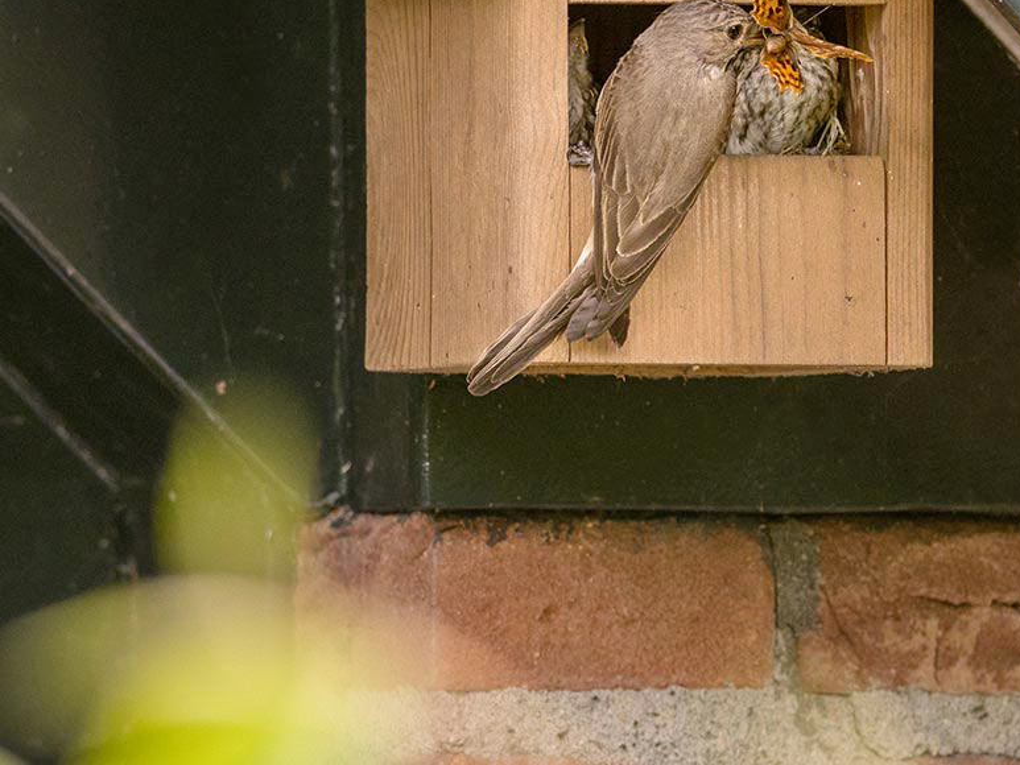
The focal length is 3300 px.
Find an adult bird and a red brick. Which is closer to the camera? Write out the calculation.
Adult bird: pixel (641, 174), depth ≈ 104.3 cm
Red brick: pixel (557, 598), depth ≈ 116.5 cm
Compare the depths: 104.3 < 116.5
Closer: adult bird
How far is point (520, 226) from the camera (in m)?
1.051
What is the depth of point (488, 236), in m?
1.064
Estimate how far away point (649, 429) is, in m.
1.169
